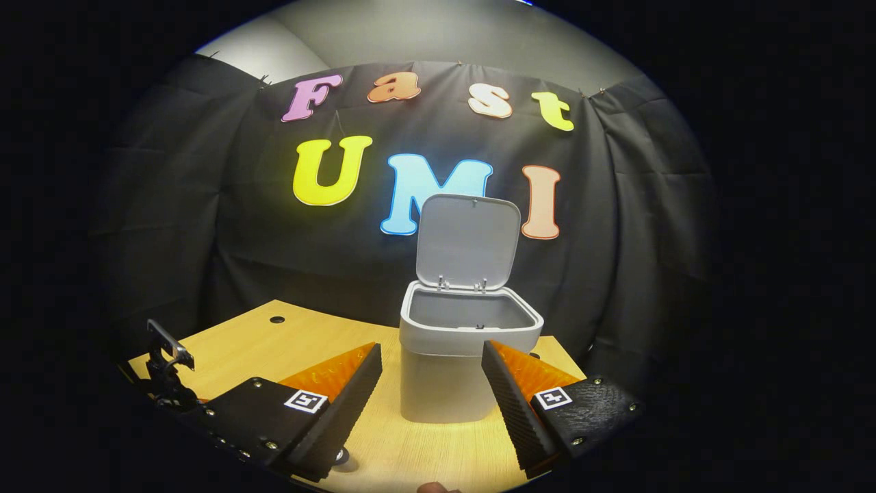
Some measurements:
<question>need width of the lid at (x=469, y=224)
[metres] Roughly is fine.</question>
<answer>0.20 m</answer>
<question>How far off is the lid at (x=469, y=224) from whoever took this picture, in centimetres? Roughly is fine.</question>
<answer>40 cm</answer>
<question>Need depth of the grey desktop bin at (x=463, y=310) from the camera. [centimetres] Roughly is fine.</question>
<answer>44 cm</answer>
